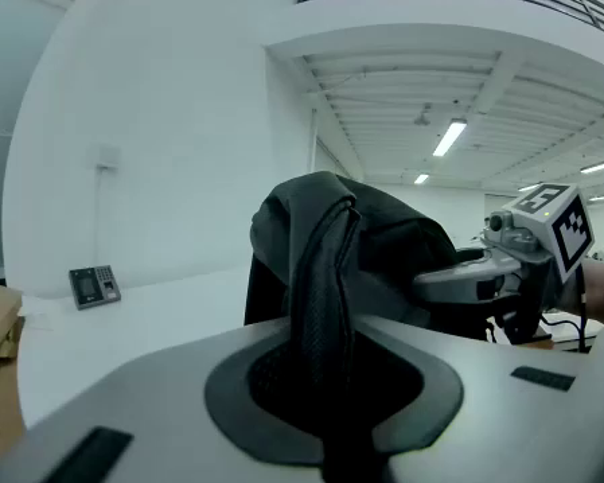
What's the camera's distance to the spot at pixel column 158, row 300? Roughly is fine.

approximately 0.8 m

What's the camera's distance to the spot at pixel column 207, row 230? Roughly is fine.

approximately 1.2 m

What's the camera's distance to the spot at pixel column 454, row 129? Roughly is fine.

approximately 1.9 m

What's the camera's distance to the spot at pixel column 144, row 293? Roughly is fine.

approximately 0.7 m

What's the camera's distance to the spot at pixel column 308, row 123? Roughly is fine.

approximately 2.3 m

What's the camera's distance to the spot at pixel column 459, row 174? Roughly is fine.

approximately 4.3 m

